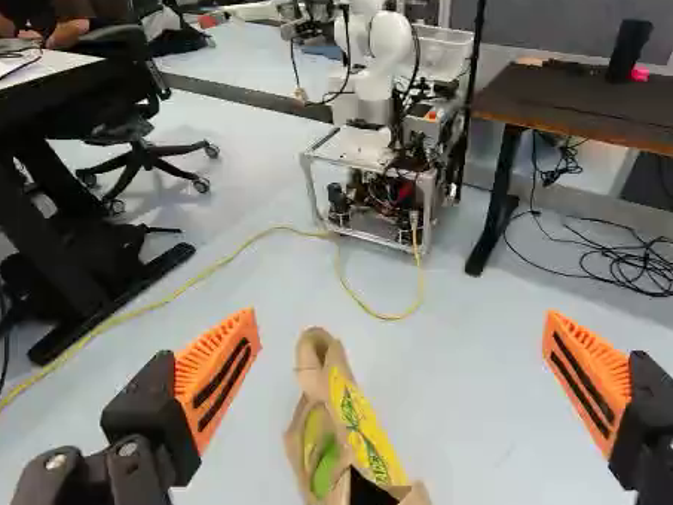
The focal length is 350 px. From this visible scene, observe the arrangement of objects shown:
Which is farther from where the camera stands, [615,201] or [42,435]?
[615,201]

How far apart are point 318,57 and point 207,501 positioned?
12.630 feet

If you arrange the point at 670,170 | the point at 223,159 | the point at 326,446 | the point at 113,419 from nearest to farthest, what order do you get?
the point at 113,419 → the point at 326,446 → the point at 670,170 → the point at 223,159

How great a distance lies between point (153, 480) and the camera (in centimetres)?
10.9

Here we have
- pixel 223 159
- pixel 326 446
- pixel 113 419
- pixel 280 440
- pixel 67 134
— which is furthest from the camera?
pixel 223 159

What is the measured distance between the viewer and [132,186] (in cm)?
210.3

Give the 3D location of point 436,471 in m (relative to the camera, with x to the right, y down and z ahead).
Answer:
(0.246, 0.543, 0.860)

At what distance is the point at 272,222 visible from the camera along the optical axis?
5.576ft

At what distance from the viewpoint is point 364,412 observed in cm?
87.3

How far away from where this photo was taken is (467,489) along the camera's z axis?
2.691ft

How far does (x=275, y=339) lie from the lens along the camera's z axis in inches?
47.95

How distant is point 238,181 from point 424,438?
1.569 m

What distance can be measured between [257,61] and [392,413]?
376.2 cm

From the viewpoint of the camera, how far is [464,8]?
1.355 m

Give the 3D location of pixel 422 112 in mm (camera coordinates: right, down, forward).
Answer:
(305, -498, 1223)

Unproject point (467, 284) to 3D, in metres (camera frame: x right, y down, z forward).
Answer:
(0.483, 0.121, 1.262)

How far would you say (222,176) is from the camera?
207.3 cm

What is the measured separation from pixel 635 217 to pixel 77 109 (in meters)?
2.267

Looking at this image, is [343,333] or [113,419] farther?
[343,333]

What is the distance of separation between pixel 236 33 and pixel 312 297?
470.9 cm

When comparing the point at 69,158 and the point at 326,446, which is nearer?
the point at 326,446

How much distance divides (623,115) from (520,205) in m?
0.793

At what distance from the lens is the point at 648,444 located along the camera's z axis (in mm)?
95
